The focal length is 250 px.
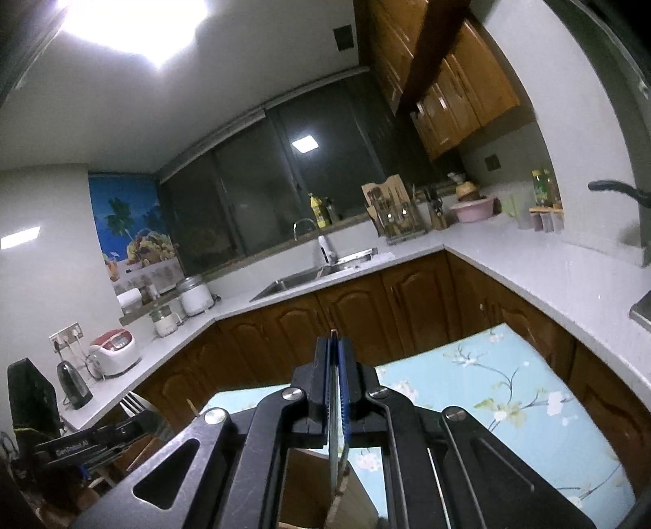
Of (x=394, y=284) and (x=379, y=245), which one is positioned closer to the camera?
(x=394, y=284)

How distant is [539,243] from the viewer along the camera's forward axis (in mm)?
596

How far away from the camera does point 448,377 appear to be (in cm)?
37.6

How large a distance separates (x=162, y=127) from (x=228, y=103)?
0.538 meters

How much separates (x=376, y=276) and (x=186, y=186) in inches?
72.83

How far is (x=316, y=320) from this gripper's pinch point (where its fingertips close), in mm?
1155

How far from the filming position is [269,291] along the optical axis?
155.6 cm

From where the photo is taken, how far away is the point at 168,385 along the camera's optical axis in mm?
924

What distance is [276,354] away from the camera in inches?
53.76

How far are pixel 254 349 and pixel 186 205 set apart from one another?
144.1 centimetres

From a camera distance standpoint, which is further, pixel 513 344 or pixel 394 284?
pixel 394 284

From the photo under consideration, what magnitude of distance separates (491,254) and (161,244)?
2285mm

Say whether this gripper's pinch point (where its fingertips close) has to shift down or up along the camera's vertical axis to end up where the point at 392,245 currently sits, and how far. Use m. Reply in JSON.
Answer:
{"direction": "up", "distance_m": 0.232}

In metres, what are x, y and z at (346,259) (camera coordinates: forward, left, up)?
(1.562, -0.099, 0.118)

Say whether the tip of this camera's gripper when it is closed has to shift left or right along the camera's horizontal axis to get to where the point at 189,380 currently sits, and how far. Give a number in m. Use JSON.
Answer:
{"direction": "left", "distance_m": 0.725}

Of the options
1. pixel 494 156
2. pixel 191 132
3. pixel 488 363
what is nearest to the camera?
pixel 488 363

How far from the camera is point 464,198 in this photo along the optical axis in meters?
1.336

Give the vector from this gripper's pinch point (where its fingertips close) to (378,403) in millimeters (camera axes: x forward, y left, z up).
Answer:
(-56, -15, -4)

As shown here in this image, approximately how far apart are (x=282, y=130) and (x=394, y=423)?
2.039 metres

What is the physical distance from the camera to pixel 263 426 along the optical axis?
0.201 ft

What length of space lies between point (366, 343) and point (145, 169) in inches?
92.68

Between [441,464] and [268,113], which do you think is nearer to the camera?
[441,464]

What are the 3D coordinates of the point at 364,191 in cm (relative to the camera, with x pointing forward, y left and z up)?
(147.0, -20.8, 53.6)

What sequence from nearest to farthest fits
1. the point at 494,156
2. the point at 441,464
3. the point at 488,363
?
the point at 441,464
the point at 488,363
the point at 494,156

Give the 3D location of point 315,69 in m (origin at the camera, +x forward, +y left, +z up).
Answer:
(1.386, 0.113, 1.561)

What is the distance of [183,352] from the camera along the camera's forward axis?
1.098m

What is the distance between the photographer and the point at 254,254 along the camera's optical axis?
1.865 m
